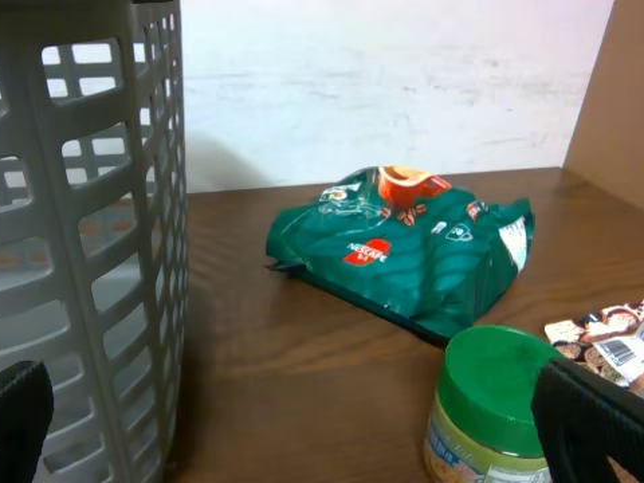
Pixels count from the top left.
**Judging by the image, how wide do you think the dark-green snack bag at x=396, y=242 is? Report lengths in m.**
0.128 m

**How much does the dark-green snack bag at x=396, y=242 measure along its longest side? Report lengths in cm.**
Around 18.8 cm long.

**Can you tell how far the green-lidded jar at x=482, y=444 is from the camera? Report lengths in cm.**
The depth is 20.5 cm.

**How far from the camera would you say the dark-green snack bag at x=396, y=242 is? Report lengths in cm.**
That's 37.2 cm.

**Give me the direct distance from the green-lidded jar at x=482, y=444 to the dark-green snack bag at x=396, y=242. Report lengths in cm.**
The distance is about 19.2 cm.

